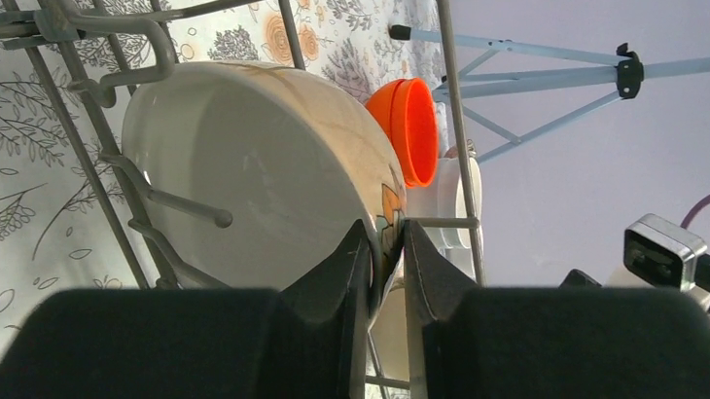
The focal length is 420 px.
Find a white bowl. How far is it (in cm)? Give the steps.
Position in the image: (252, 140)
Endpoints: (134, 162), (402, 191)
Span in pixels = √((402 − 134)² + (191 − 162)²) = 270 px
True span ≈ 10.1 cm
Distance from the camera = focal length × true span ÷ span in pixels = 420 × 10.1 ÷ 270 = 15.7 cm
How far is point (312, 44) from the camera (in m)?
0.376
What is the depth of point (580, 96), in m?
0.746
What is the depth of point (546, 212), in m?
0.819
